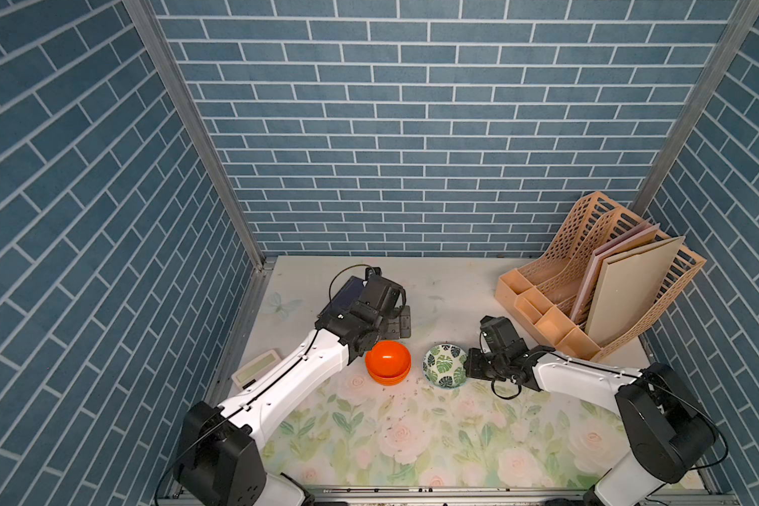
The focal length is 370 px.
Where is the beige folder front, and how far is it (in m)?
(629, 282), 0.965 m
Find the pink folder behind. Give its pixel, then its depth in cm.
(581, 308), 94.0 cm
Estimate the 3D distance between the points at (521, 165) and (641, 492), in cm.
79.4
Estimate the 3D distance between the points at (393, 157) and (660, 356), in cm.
91.7
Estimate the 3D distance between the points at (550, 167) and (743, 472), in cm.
82.1
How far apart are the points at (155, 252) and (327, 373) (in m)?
0.535
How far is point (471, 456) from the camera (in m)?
0.840
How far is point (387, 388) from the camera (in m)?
0.940
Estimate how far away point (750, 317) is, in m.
0.746
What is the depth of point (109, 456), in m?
0.666
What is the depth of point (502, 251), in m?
1.256
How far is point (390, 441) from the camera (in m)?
0.860
